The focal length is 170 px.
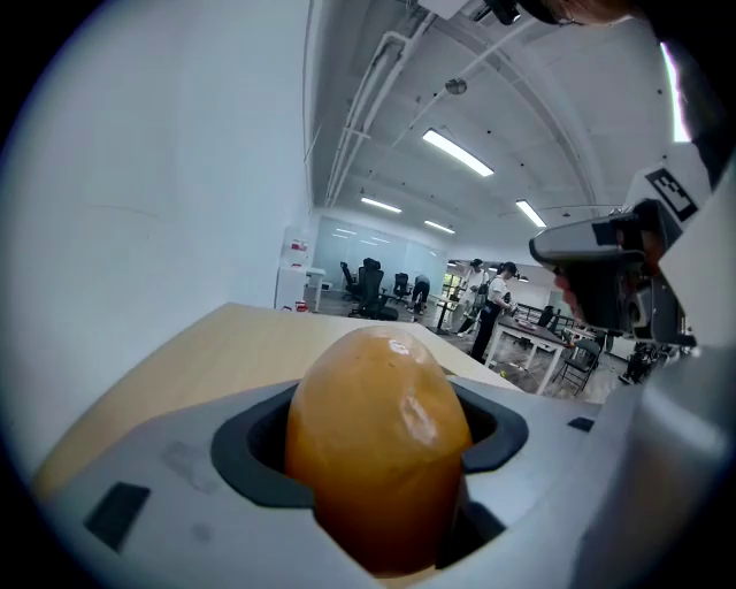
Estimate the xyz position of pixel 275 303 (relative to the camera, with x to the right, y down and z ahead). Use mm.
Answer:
(-1005, 104, 1723)

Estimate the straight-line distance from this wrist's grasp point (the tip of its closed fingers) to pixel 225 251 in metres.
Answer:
0.771

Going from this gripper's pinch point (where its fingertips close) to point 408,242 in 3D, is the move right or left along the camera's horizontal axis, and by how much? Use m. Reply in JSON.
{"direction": "right", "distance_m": 1.195}

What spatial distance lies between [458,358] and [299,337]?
58.3cm

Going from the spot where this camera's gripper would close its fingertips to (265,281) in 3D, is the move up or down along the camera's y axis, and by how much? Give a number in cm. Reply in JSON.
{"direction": "up", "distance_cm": 15.1}

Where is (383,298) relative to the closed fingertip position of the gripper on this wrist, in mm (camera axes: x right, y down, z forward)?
(173, 12, 2096)

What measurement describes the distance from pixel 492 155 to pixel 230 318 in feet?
12.838

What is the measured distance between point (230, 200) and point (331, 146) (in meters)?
3.306

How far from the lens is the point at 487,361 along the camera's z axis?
163.8cm

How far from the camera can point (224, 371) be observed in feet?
0.936

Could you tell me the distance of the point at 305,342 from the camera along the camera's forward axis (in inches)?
20.39

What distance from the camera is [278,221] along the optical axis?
51.13 inches

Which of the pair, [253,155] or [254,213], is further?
[254,213]

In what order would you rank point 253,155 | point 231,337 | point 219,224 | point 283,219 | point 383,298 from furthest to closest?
1. point 383,298
2. point 283,219
3. point 253,155
4. point 219,224
5. point 231,337

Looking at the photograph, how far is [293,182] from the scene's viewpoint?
143.5 cm

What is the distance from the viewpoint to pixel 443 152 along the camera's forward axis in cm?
252.7

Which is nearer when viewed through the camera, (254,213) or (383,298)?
(254,213)

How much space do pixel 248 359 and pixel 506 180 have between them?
14.689 ft

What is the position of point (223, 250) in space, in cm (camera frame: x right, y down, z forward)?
(-56.3, -16.8, 54.5)

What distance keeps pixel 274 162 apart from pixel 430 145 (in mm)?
2994

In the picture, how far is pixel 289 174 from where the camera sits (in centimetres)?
118.1

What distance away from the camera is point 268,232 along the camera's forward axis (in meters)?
1.098

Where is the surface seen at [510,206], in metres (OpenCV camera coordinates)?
(3.565, -2.211, 3.415)

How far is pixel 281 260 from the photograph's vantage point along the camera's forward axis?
5.505ft

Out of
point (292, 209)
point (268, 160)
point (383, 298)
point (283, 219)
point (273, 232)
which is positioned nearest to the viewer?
point (268, 160)

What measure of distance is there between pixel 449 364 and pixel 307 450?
596 millimetres

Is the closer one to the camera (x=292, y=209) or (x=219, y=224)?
(x=219, y=224)
